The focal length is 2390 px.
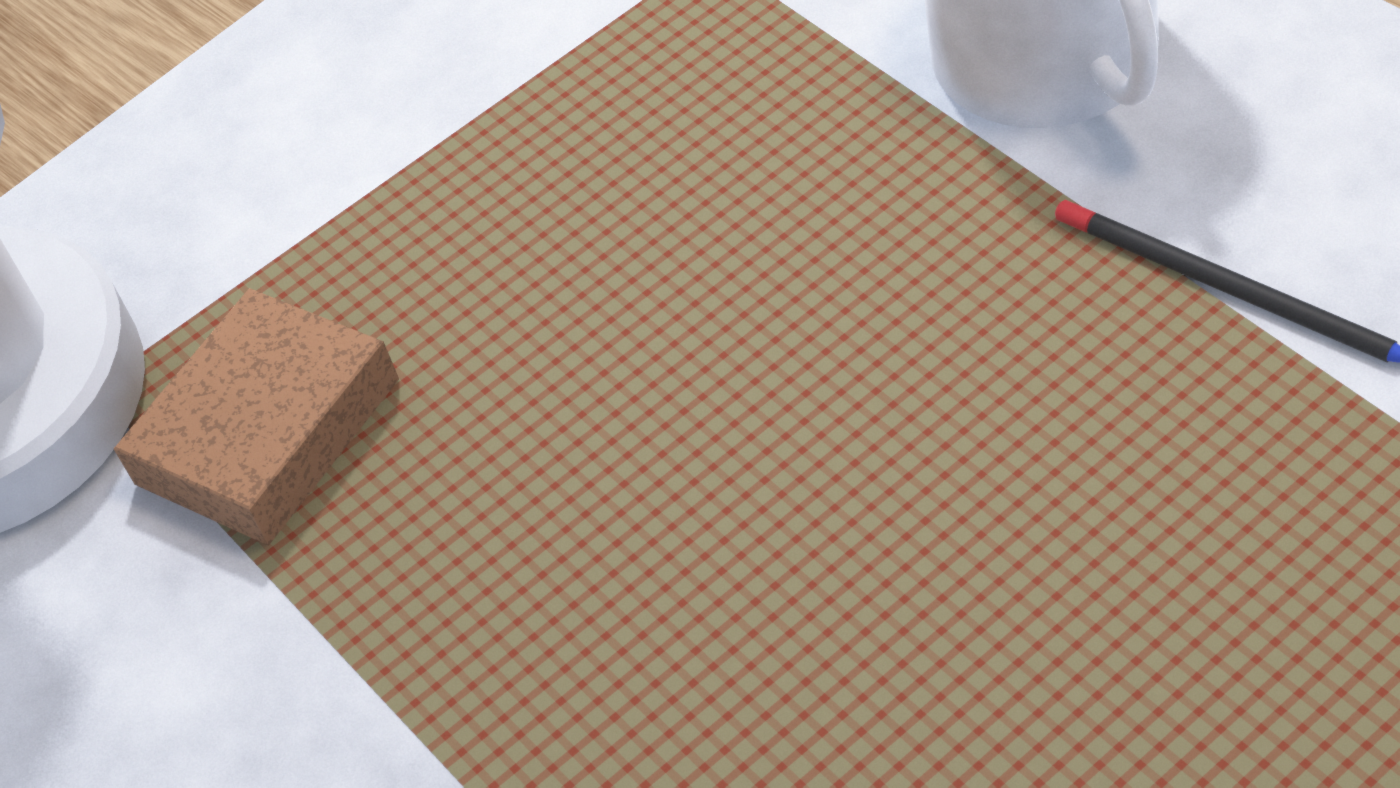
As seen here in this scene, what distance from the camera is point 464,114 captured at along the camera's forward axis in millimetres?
992

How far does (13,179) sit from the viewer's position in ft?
6.585

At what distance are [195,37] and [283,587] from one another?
131.3 centimetres

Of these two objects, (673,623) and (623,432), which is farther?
(623,432)

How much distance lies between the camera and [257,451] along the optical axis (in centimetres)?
86.6

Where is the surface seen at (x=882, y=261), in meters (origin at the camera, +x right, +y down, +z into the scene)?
(0.069, -0.050, 0.907)

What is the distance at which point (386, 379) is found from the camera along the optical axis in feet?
2.953

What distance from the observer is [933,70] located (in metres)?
0.965

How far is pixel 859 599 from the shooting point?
0.816 meters

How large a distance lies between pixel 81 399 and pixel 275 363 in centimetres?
7.2

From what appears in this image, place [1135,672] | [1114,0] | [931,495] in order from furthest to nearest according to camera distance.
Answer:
[1114,0] → [931,495] → [1135,672]

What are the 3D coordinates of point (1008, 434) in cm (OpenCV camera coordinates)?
(10.9, 1.4, 84.8)

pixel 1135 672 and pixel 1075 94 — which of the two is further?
pixel 1075 94

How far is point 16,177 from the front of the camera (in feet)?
6.588

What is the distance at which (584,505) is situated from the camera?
2.816 feet

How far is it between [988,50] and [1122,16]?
0.052m

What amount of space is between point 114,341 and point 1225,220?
1.374 ft
